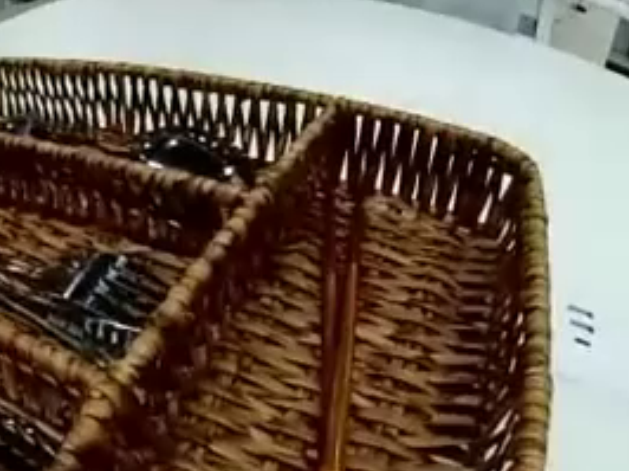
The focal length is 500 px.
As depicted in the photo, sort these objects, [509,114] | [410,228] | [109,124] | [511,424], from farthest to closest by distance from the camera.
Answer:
[509,114] > [109,124] > [410,228] > [511,424]

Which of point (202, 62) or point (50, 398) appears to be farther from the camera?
point (202, 62)

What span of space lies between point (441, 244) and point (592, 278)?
3.53 inches

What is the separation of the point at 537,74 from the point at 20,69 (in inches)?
19.94

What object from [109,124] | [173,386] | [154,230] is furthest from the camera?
[109,124]

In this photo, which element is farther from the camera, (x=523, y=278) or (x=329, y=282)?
(x=329, y=282)

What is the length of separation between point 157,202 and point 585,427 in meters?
0.188

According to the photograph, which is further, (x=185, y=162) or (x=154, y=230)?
(x=185, y=162)

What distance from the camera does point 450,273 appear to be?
211 mm

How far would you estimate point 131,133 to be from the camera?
0.274 metres

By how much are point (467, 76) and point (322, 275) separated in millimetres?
338

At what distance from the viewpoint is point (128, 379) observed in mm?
108

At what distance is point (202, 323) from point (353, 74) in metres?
0.322

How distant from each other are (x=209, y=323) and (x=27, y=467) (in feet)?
0.251

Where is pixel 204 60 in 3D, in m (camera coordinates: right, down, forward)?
(-0.096, -0.157, 0.417)

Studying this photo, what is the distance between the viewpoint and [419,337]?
7.13 inches

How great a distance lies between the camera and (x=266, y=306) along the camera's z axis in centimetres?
18.6

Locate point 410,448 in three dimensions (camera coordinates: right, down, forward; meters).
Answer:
(0.030, 0.066, 0.145)

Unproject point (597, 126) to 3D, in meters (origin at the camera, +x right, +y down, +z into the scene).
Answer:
(0.265, -0.110, 0.412)

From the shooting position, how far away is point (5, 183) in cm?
21.4

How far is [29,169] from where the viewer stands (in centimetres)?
20.3

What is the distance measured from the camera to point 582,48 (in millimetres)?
2122

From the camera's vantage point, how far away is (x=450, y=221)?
0.238 m
